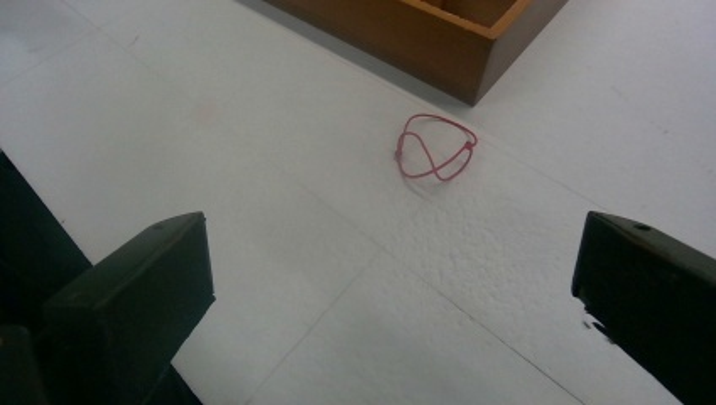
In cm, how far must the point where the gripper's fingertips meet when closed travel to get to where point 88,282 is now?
7.5

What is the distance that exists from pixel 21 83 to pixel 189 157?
166mm

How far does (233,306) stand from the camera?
0.607 ft

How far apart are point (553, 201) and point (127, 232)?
240 millimetres

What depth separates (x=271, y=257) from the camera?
19.6 cm

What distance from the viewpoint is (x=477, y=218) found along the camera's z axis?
198mm

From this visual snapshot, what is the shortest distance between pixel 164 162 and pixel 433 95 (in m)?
0.18

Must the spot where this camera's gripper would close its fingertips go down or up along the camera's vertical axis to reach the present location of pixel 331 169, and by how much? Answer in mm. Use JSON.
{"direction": "up", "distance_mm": 26}

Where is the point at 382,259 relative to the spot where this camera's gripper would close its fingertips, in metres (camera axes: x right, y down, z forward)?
(0.004, 0.023, 0.079)

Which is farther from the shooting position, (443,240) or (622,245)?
(443,240)

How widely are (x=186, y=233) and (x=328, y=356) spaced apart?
0.12 m

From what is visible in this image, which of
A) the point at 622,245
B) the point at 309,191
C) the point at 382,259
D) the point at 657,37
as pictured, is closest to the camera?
the point at 622,245

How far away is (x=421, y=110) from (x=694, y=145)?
0.16 metres

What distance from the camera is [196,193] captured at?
219 millimetres

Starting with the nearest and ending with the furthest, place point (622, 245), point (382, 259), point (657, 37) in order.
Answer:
point (622, 245) < point (382, 259) < point (657, 37)

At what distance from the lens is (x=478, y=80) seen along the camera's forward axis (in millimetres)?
215

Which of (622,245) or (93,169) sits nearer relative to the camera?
(622,245)

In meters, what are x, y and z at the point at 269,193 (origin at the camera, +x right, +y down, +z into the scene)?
(-0.051, -0.005, 0.215)

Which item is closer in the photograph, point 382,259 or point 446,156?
point 382,259

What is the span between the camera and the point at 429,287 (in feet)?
0.60

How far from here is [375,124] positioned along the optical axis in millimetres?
233

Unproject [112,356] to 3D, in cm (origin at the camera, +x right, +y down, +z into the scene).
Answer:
(-3.7, 2.4, 5.5)

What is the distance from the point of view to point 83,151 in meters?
0.24

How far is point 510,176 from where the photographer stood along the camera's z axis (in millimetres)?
209

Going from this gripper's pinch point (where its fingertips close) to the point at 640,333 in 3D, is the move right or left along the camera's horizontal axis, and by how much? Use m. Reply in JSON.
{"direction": "right", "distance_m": 0.048}

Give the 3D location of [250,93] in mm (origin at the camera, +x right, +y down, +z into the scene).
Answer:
(-74, -75, 255)

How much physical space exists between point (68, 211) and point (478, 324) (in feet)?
0.79
